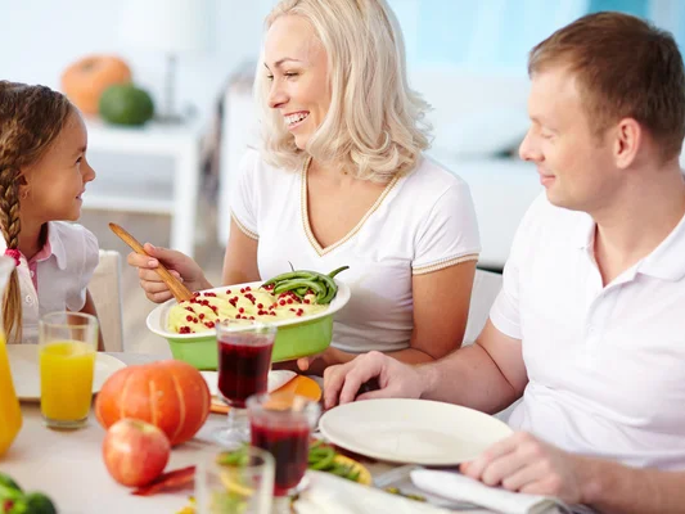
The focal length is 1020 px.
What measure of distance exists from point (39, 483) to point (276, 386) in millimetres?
422

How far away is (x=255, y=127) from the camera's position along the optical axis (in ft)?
7.36

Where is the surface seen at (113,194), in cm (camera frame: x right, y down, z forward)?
(-124, -34, 553)

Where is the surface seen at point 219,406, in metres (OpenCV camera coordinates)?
(-0.18, 0.21, 1.46)

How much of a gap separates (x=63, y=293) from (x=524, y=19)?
4.12 m

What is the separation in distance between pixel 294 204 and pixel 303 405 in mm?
1028

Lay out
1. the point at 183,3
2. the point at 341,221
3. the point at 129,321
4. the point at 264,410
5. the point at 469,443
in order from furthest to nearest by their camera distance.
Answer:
the point at 183,3
the point at 129,321
the point at 341,221
the point at 469,443
the point at 264,410

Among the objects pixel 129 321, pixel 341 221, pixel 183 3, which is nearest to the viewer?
pixel 341 221

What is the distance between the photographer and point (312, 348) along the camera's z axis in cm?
163

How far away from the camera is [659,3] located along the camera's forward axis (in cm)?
555

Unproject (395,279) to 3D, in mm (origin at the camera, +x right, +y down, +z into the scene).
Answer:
(106, 45, 2050)

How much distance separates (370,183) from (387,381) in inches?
24.8

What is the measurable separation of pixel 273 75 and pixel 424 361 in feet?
2.13

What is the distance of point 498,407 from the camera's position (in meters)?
1.77

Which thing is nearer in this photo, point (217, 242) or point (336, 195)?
point (336, 195)

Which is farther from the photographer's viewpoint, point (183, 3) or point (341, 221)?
point (183, 3)

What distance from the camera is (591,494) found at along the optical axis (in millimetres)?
1268

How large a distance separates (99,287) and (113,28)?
410 cm

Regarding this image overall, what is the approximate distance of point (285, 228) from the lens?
2128 millimetres

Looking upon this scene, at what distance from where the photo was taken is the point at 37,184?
194 centimetres

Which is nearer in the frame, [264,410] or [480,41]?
[264,410]

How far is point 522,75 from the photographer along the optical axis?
5.49m

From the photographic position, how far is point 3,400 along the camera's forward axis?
1246 mm
